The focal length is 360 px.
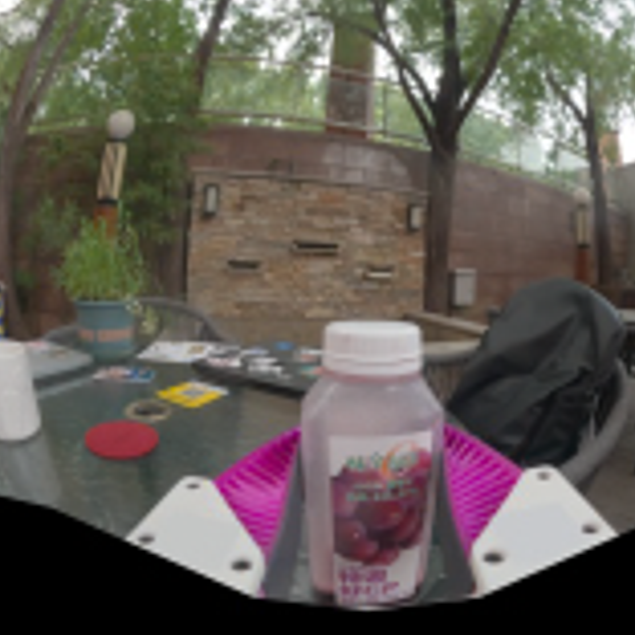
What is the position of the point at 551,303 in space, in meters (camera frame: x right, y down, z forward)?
(0.406, -0.018, 0.526)

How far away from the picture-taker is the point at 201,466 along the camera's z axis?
30.8 centimetres

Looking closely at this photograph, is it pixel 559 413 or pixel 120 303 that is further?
pixel 120 303

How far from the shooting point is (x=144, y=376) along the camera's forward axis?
0.554m

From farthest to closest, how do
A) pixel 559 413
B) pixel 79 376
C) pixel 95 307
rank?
pixel 95 307
pixel 79 376
pixel 559 413

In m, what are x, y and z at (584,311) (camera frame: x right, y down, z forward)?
(0.423, -0.001, 0.454)

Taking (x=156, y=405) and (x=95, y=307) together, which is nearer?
(x=156, y=405)

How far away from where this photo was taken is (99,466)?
268mm

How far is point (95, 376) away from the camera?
0.516 meters

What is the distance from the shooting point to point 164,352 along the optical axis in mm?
736

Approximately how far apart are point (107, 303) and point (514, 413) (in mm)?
736

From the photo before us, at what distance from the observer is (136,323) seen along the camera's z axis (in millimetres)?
695

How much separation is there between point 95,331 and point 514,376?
2.570 ft

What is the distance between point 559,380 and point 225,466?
0.453 m

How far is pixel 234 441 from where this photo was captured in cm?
36.8

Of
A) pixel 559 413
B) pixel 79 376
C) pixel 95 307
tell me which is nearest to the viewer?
pixel 559 413

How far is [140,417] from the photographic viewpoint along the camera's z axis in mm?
398

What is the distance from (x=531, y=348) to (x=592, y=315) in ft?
0.409

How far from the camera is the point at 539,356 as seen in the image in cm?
51.5

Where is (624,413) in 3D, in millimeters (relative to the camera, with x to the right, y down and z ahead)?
(432, 155, 353)

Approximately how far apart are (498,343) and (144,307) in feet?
2.299

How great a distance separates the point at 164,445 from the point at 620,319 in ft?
2.079
